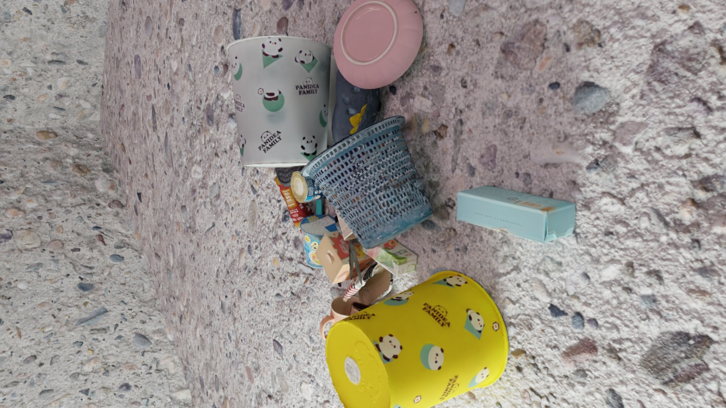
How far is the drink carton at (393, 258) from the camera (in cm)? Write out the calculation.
Opposite edges: (363, 249), (415, 268)
Actual size ≈ 11.8 cm
Size in the image = √((415 - 363)² + (268 - 249)²) = 55 px
Focal length ≈ 520 px
Depth = focal length × actual size / size in the image = 520 × 11.8 / 55 = 111.6 cm
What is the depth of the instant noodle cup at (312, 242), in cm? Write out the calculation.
Opposite edges: (319, 214), (319, 268)
Actual size ≈ 13.3 cm
Size in the image = 268 - 214 = 54 px
Depth = focal length × actual size / size in the image = 520 × 13.3 / 54 = 128.1 cm
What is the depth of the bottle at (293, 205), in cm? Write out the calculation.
Opposite edges: (276, 176), (298, 228)
Actual size ≈ 14.6 cm
Size in the image = √((298 - 276)² + (228 - 176)²) = 56 px
Depth = focal length × actual size / size in the image = 520 × 14.6 / 56 = 135.6 cm
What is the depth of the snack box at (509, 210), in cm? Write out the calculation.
Opposite edges: (456, 202), (574, 226)
Actual size ≈ 18.9 cm
Size in the image = √((574 - 456)² + (226 - 202)²) = 120 px
Depth = focal length × actual size / size in the image = 520 × 18.9 / 120 = 81.9 cm
